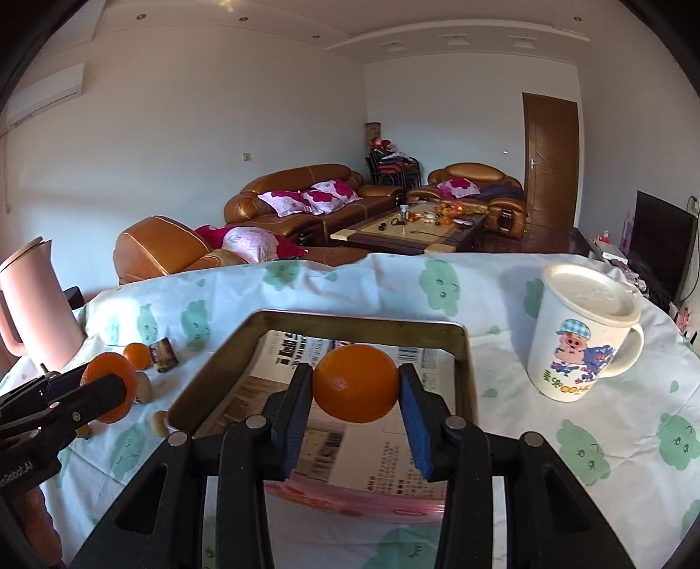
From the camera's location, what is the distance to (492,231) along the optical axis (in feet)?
9.316

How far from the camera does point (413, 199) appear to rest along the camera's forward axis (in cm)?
324.8

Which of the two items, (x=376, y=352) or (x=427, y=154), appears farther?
(x=427, y=154)

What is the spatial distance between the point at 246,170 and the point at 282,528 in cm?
301.0

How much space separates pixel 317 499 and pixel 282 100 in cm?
358.0

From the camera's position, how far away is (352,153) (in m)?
3.809

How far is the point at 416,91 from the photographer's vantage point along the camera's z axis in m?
3.239

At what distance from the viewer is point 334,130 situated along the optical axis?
3355 mm

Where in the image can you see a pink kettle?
(31, 307)

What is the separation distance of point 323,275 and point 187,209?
2.462 meters

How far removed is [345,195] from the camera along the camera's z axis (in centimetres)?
286.9

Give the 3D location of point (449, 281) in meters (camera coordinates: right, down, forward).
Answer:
(0.102, -0.022, 0.270)

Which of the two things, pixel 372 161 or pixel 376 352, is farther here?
pixel 372 161

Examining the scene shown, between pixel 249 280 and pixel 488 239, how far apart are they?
314.8 cm

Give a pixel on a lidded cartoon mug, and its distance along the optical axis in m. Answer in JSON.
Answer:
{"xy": [582, 331], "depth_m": 0.136}

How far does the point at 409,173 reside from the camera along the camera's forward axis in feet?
12.143

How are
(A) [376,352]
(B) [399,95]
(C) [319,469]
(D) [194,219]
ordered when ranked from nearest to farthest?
(A) [376,352]
(C) [319,469]
(D) [194,219]
(B) [399,95]

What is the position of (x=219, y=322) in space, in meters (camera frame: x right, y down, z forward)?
(-0.154, 0.024, 0.283)

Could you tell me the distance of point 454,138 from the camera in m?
3.354
